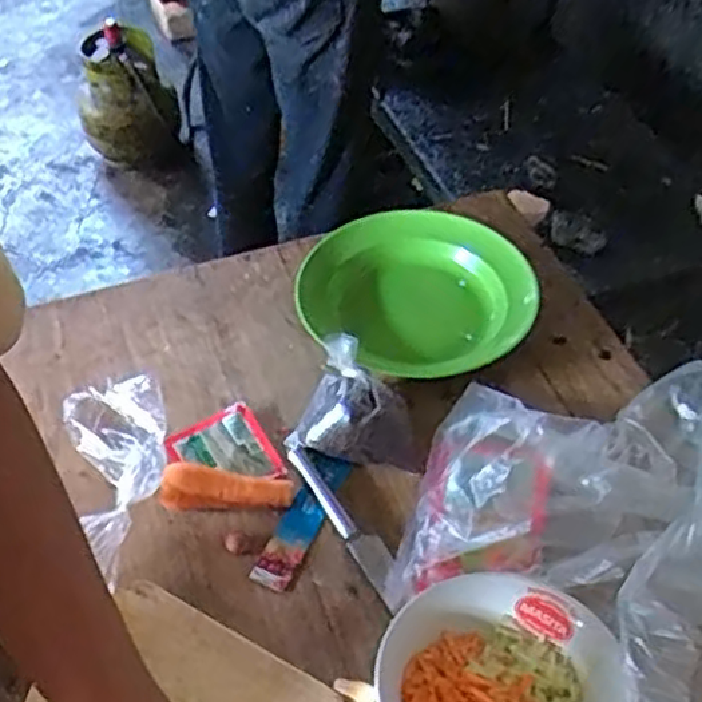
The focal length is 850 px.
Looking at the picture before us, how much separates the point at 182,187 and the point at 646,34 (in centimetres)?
105.9

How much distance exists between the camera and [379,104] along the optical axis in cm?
150.4

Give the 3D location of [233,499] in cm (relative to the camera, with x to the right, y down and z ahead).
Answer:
(-9.3, 11.7, 65.2)

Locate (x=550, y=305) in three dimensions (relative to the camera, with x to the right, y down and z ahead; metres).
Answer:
(0.180, -0.038, 0.805)

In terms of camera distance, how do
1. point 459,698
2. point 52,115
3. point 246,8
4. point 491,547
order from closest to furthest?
point 459,698 < point 491,547 < point 246,8 < point 52,115

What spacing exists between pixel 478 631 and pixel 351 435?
0.626 ft

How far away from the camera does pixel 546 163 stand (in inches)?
53.27

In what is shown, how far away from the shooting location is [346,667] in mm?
575

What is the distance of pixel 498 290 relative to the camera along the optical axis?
0.812 meters

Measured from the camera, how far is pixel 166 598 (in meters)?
0.592

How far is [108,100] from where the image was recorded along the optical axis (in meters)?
2.126

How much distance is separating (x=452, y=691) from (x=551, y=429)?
0.213 meters

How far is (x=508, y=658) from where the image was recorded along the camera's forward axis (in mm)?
556

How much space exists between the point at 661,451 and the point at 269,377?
32.8cm

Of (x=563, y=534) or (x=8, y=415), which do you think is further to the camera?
(x=563, y=534)

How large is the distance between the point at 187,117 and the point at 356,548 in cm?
188.8

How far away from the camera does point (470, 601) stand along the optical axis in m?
0.573

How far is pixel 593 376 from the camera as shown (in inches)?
30.21

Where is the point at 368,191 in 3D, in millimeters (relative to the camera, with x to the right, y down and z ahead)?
(27, -281, 1594)

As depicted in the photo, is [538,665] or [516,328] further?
[516,328]

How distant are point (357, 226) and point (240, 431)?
27.7 centimetres

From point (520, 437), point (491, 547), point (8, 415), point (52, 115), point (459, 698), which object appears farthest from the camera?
point (52, 115)

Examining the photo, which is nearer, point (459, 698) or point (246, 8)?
point (459, 698)
